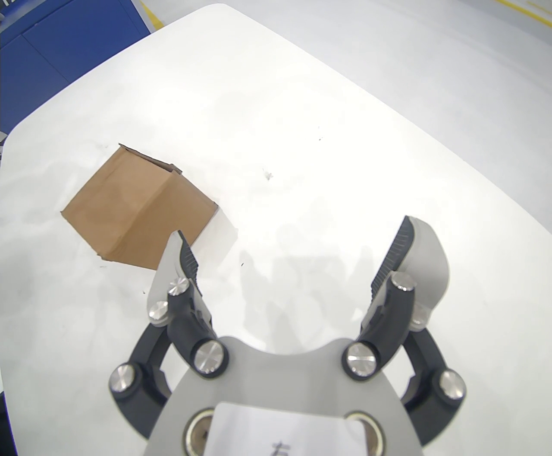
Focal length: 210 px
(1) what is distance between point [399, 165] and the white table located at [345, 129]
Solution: 3.1 inches
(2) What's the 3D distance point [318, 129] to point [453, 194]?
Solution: 6.6 inches
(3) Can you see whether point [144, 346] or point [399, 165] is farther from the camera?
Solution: point [399, 165]
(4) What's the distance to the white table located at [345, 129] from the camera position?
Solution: 10.1 inches
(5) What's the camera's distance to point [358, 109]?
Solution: 10.6 inches
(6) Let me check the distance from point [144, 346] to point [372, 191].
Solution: 8.8 inches
